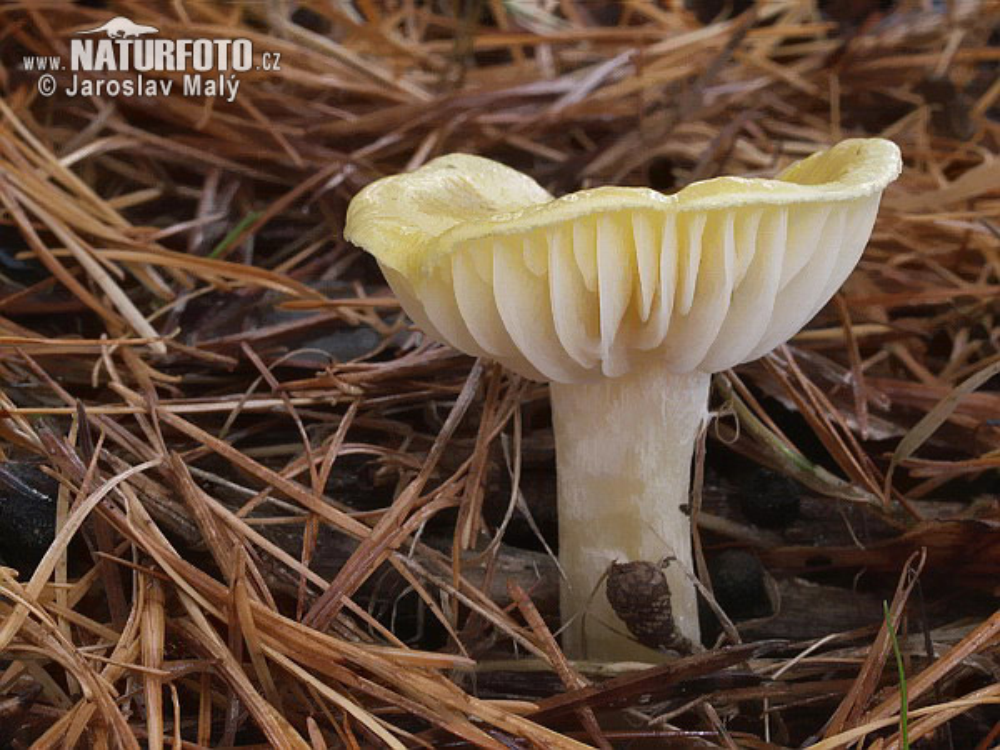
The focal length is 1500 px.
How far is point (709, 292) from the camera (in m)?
0.127
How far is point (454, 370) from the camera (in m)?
0.163
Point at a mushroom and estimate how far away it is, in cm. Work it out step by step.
Location: (620, 324)
Edges: (565, 649), (870, 139)
Size in pixels = sqrt((870 - 565)**2 + (649 - 139)**2) = 594 px
Physical size ~ 5.2 cm
Depth = focal length * physical size / size in pixels = 1500 * 5.2 / 594 = 13.1 cm
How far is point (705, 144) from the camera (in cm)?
20.0
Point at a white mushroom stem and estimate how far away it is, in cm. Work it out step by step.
Location: (625, 497)
Edges: (609, 657), (639, 370)
Size in pixels = sqrt((639 - 609)**2 + (657 - 370)**2) = 289 px
Physical size ~ 2.7 cm
Depth = focal length * physical size / size in pixels = 1500 * 2.7 / 289 = 14.0 cm
